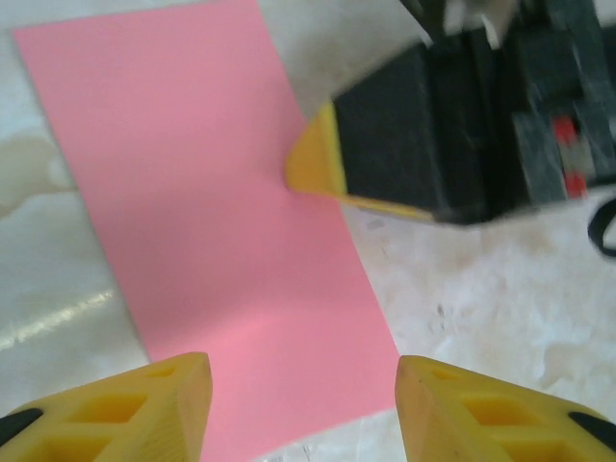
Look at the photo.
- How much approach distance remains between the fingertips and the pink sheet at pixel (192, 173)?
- around 3.5 inches
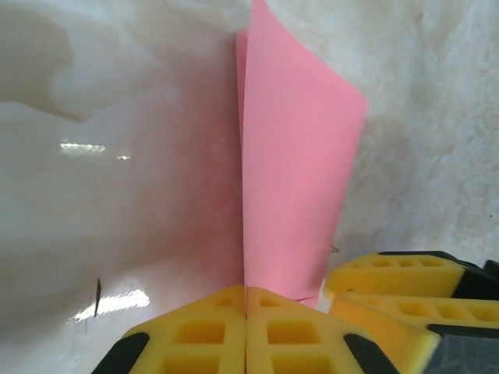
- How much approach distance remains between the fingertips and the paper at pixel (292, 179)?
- around 2.5 inches
